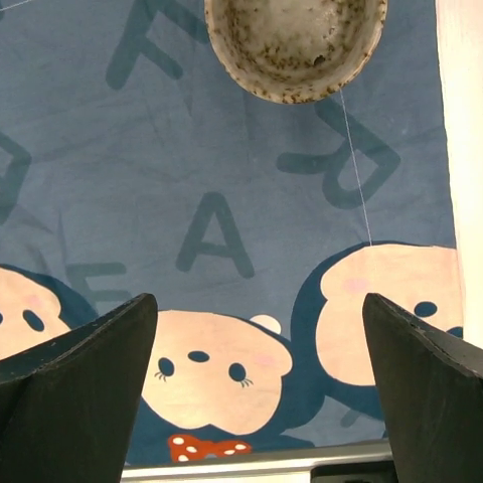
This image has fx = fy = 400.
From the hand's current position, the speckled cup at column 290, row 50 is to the right.
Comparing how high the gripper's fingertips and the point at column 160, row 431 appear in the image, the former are higher.
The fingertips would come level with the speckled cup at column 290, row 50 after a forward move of 0.115 m.
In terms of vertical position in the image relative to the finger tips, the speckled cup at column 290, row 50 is further up.
